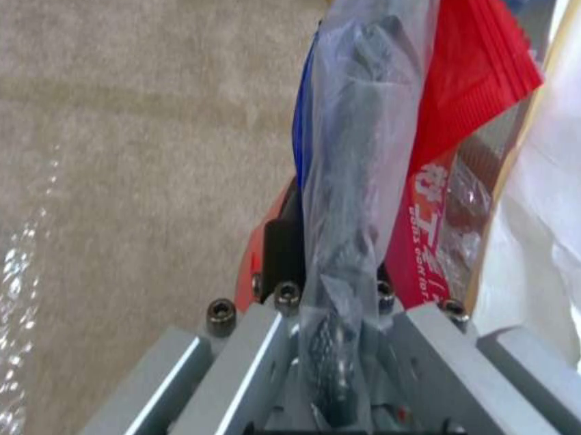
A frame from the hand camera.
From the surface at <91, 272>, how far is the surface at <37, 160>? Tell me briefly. Between the surface at <91, 272> and the surface at <37, 160>, the distance is 15.5 cm.
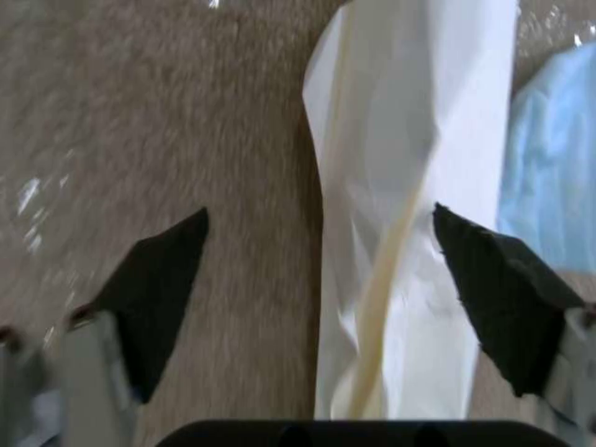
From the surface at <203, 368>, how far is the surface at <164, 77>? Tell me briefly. Between the surface at <203, 368> and the surface at <164, 77>, the distance is 10.7 cm.
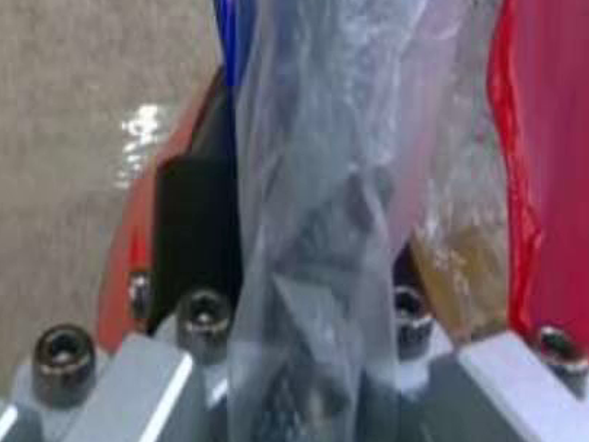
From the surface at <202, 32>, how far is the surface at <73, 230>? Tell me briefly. Between the surface at <202, 32> and the surface at <73, 230>, the distance is 14.4 cm.
